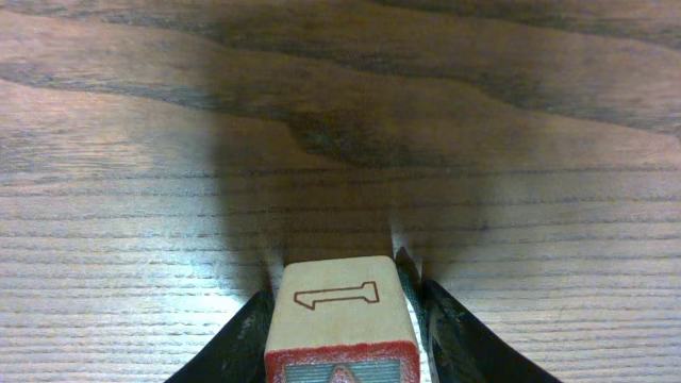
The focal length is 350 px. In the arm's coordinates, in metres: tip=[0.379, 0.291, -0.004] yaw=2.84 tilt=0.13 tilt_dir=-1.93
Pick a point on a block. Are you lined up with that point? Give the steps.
Block: pixel (342, 339)
Spot straight below the gripper: (336, 309)
Offset right in the image ~ 0.001 m
Offset up in the image ~ 0.014 m (measured in the arm's xy plane; from this camera angle, the point appears below the landing spot)
Image right, in the arm's axes = (cos(yaw), sin(yaw)) = (cos(2.84), sin(2.84)) = (-0.955, 0.297)
Image up, in the arm's axes = (-sin(yaw), cos(yaw)) = (-0.297, -0.955)
Move = offset right * image right + offset up * image up = 0.001 * (-0.955, 0.297) + 0.014 * (-0.297, -0.955) = (-0.005, -0.013) m
Goal = tip + move = (0.379, 0.291) + (-0.005, -0.013) = (0.374, 0.278) m
Distance to move = sqrt((-0.005)**2 + (-0.013)**2) = 0.014 m
Lined up (within 0.02 m)? 0.014 < 0.02, so yes
